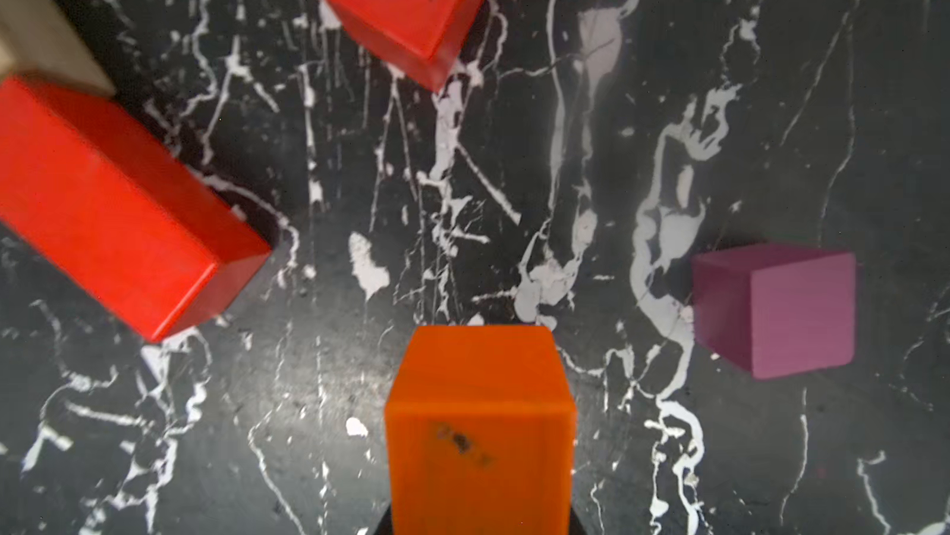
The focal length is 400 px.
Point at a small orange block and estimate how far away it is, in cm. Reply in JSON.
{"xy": [481, 406], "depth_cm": 6.2}
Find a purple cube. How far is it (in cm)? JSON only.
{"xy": [774, 294], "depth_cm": 10.8}
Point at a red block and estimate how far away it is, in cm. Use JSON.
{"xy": [61, 165], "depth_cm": 9.6}
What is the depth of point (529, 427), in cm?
6.2
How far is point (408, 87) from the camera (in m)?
0.123
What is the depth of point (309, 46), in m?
0.120
